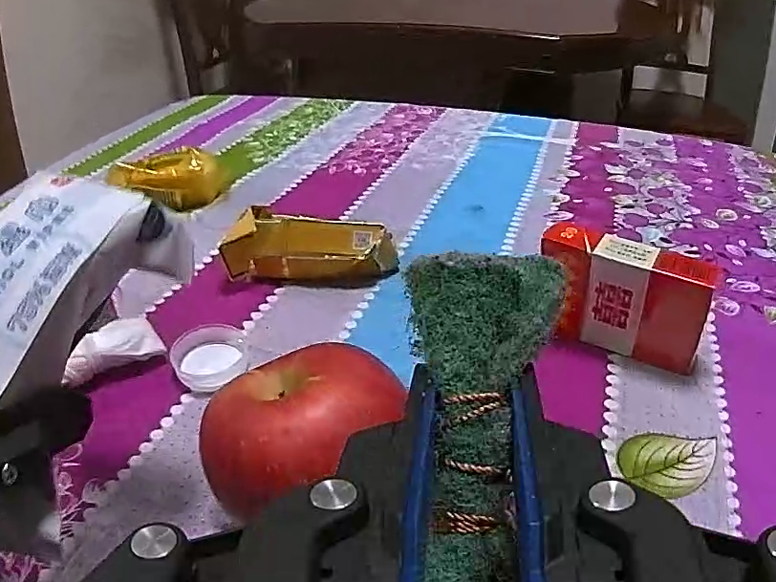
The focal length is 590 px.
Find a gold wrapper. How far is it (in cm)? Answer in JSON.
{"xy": [264, 247], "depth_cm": 33.1}
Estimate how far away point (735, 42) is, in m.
2.133
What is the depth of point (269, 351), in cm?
28.1
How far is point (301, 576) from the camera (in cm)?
5.9
